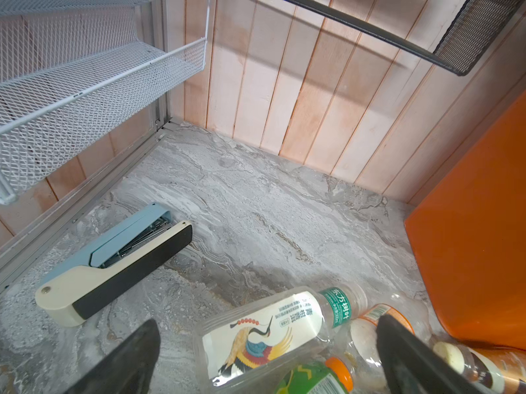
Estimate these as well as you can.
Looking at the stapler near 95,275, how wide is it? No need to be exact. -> roughly 63 millimeters
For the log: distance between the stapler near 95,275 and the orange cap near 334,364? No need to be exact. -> roughly 252 millimeters
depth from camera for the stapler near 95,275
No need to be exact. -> roughly 219 millimeters
